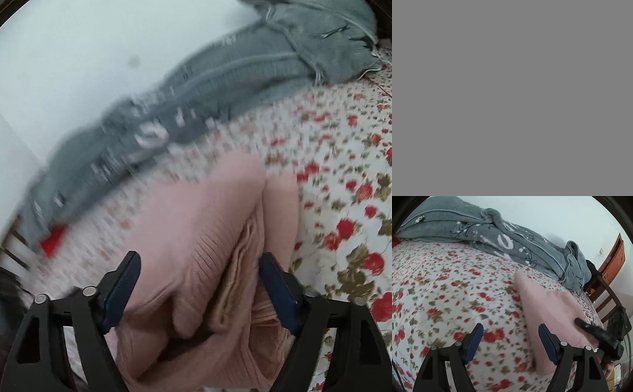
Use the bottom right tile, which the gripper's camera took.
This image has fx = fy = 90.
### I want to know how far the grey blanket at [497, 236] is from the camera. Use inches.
I'd say 14.0 inches.

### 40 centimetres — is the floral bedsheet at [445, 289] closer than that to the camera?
yes

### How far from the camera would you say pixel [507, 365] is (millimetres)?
Estimated at 128 millimetres.

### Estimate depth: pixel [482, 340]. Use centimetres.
About 13.8 centimetres from the camera.

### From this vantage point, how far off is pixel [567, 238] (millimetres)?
The depth is 654 millimetres.

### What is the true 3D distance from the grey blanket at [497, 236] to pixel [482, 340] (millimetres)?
About 426 millimetres.

